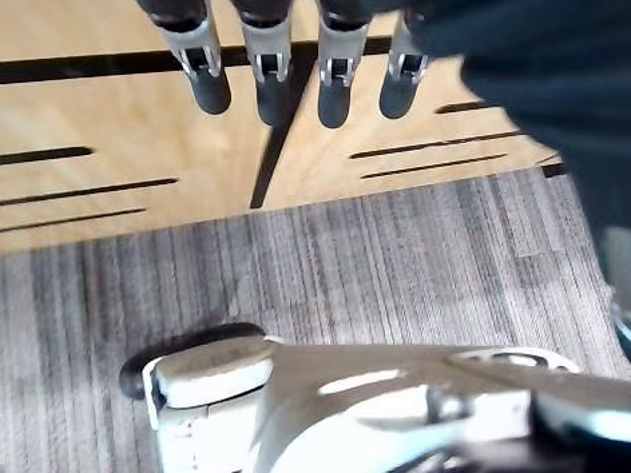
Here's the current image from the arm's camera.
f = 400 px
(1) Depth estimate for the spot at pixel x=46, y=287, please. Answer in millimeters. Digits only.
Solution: 731
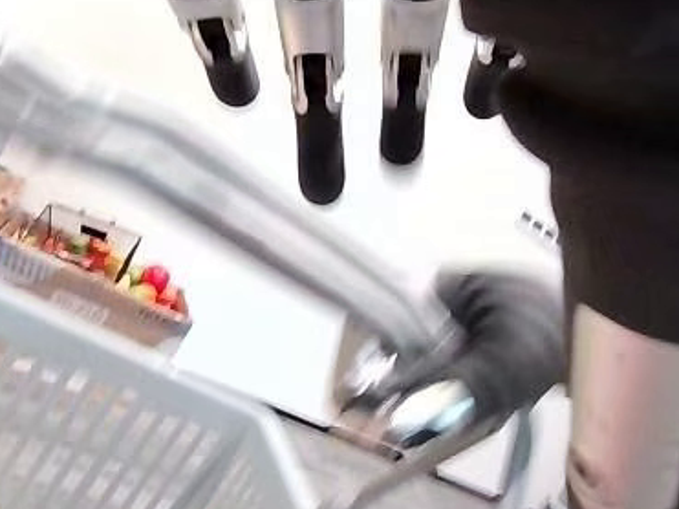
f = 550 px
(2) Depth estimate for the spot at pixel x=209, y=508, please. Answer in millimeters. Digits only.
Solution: 308
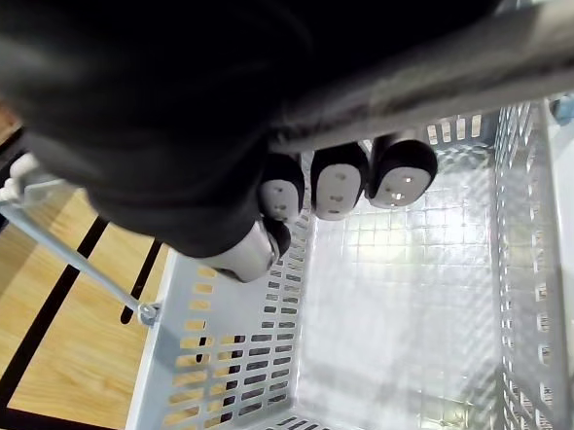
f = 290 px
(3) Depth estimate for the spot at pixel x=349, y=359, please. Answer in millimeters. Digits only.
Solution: 322
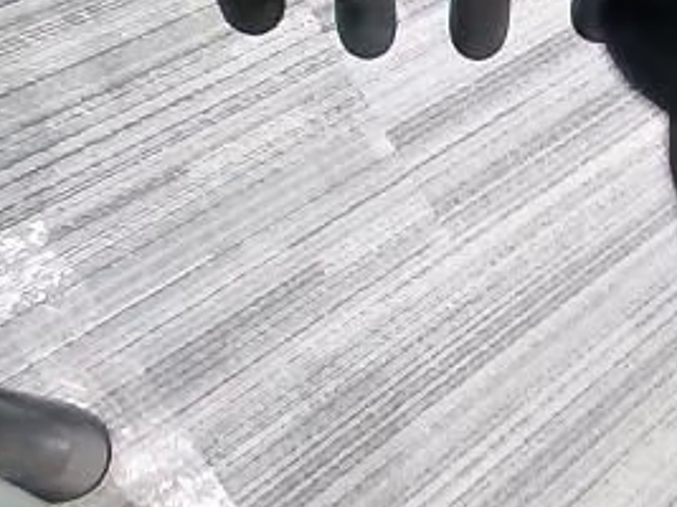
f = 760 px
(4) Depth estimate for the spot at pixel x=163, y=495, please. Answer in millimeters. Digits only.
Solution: 545
